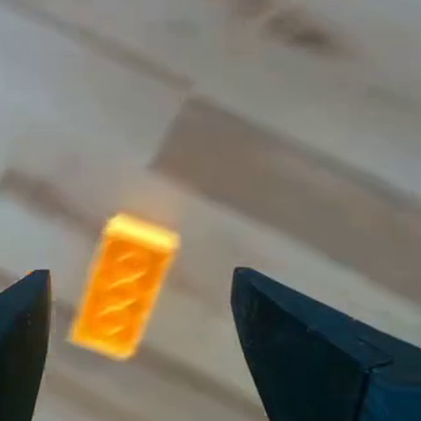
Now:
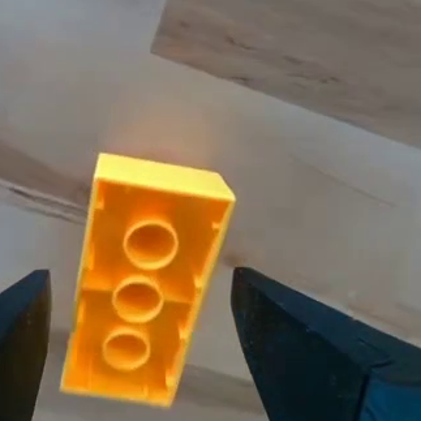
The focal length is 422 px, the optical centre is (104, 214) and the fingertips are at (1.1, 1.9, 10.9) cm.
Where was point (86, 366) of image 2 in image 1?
[84, 331]
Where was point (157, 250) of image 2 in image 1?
[135, 266]
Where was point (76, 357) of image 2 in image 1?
[80, 325]
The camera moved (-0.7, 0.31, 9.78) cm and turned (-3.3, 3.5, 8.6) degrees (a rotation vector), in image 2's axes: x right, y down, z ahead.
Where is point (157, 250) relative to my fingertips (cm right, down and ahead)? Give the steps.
Same point in image 1: (135, 266)
Lens distortion: small
With the camera's turn undone = (135, 266) rotated by (3.3, -3.5, -8.6) degrees = (115, 238)
Parallax in x = 115 - 157 = -42 px
Pixels from centre = 115 - 104 = 11 px
Depth = (focal length × move right - pixels from centre × move ahead) / parallax = (422 × (-0.7) - 11 × 9.78) / (-42) = (-295.4 - 107.58) / (-42) = -402.98 / (-42) = 9.6 cm
Right of the camera = (x - centre x) × depth / focal length = (157 - 104) × 9.6 / 422 = 1.2 cm
Down from the camera = (y - centre y) × depth / focal length = (250 - 214) × 9.6 / 422 = 0.8 cm
From the fingertips = (right, down, depth) - fingertips = (1.2, 0.8, 9.6) - (1.1, 1.9, 10.9) = (0.1, -1.1, -1.3) cm
If I closed now, would that point be between the fingertips? maybe
